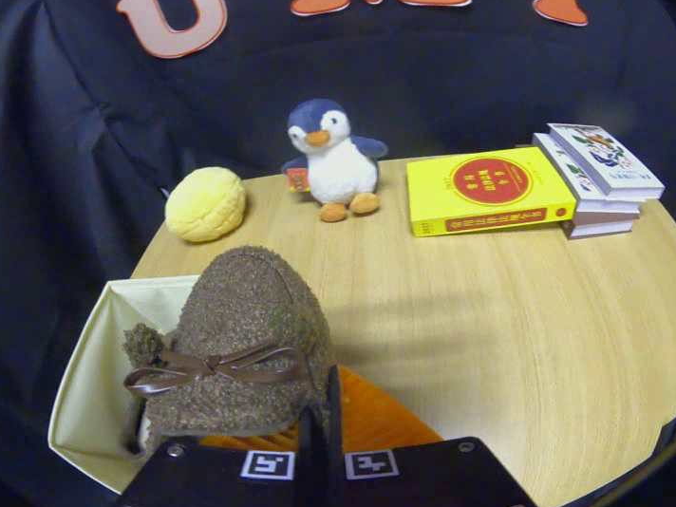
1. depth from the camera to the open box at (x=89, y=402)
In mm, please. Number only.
227
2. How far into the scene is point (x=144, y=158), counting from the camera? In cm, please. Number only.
78.8
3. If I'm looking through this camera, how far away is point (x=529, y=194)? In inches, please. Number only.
16.1
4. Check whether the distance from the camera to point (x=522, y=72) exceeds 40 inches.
no
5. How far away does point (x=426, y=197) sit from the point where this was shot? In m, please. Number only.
0.476
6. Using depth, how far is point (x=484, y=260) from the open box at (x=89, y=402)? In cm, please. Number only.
55.8
